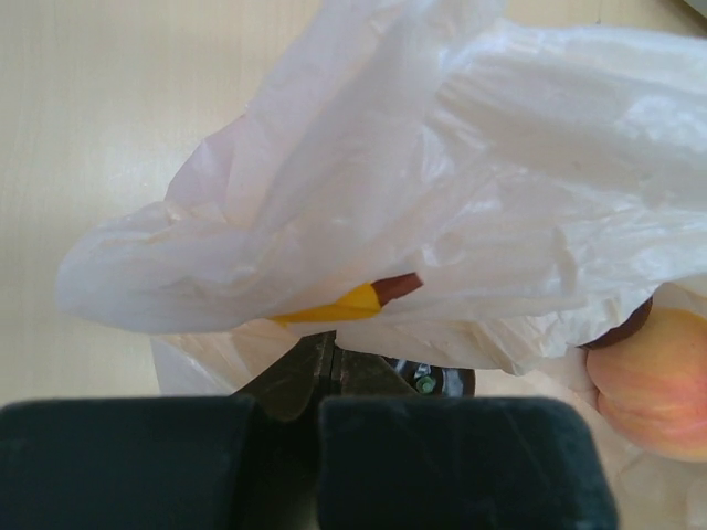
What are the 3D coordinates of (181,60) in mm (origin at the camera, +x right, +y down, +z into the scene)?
(-87, -105, 213)

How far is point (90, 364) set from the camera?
0.22 m

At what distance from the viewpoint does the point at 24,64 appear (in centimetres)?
20.2

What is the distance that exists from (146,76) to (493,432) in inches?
9.36

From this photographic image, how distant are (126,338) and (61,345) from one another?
3.1cm

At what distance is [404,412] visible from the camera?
0.03 m

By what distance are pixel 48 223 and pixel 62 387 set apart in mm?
83

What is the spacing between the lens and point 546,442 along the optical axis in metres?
0.03

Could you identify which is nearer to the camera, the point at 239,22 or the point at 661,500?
the point at 239,22

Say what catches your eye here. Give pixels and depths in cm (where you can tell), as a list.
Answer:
- peach [654, 381]: 22.0 cm
- bag film [464, 187]

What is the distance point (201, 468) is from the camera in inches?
1.23

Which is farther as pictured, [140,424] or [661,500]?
[661,500]

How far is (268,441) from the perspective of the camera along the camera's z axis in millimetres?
46

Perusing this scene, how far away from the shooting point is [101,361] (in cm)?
22.0

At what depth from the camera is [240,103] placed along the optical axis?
8.64 inches

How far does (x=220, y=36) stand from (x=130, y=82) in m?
0.05

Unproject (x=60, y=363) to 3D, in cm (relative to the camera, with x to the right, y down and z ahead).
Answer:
(-15.0, 4.7, 21.6)

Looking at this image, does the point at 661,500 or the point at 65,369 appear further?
the point at 661,500
